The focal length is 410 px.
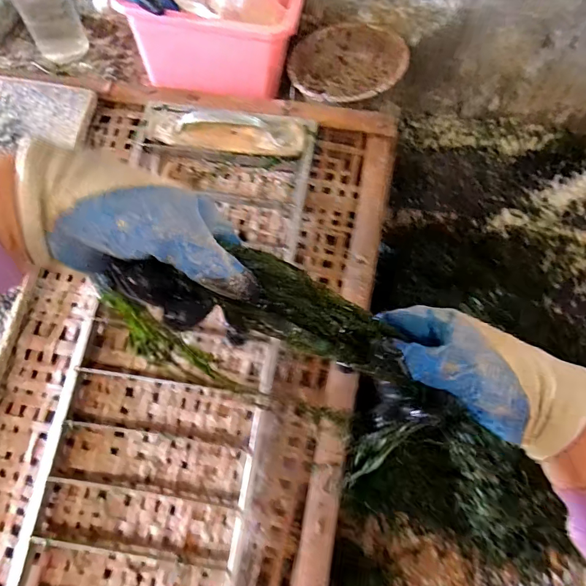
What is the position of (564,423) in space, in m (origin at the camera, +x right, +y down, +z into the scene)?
(0.172, 0.083, 0.261)

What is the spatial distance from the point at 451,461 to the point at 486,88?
2.384ft

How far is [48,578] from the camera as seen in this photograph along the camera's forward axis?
0.47 m

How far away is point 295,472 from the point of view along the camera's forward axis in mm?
492

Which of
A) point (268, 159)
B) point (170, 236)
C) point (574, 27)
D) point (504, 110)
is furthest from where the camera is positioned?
point (504, 110)

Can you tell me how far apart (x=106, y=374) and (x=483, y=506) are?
492 mm

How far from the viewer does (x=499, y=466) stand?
511 millimetres

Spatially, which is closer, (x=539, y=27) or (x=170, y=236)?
(x=170, y=236)

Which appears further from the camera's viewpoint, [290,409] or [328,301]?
[290,409]

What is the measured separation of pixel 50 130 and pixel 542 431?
0.70m

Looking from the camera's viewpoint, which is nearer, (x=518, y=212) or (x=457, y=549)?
(x=457, y=549)

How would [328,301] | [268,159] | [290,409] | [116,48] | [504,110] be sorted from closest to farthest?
[328,301]
[290,409]
[268,159]
[116,48]
[504,110]

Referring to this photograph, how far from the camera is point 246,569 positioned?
472 millimetres

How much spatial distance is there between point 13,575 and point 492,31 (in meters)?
1.06

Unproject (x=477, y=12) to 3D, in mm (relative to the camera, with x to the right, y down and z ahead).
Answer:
(320, -486, 714)

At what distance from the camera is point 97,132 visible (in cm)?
62.4

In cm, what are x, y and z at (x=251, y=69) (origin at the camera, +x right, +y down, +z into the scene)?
(-6.8, -36.2, 66.7)

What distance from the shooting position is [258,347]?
20.86 inches

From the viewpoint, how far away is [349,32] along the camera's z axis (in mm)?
772

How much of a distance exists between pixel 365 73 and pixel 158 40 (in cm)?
38.6

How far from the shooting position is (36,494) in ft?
1.55

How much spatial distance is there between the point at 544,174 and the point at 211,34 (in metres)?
0.69

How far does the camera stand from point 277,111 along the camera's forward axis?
1.991ft
